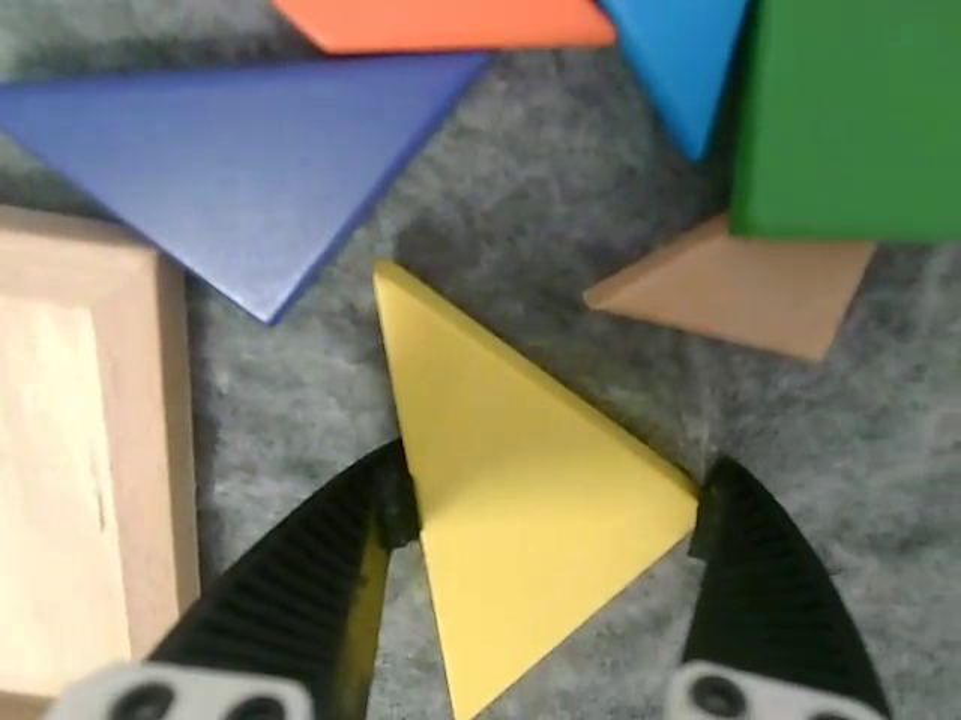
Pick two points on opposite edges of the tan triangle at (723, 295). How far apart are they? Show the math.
True size ≈ 1.5 cm
Opposite edges: (713, 338), (737, 237)
Apparent size = √((737 − 713)² + (338 − 237)²) = 104 px
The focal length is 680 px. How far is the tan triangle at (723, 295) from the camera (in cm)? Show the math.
Depth = focal length × true size ÷ apparent size = 680 × 1.5 ÷ 104 = 9.8 cm
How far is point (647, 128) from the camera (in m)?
0.09
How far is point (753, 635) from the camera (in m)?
0.08
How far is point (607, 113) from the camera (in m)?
0.09
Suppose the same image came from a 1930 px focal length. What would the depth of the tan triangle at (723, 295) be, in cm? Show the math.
Depth = focal length × true size ÷ apparent size = 1930 × 1.5 ÷ 104 = 27.8 cm
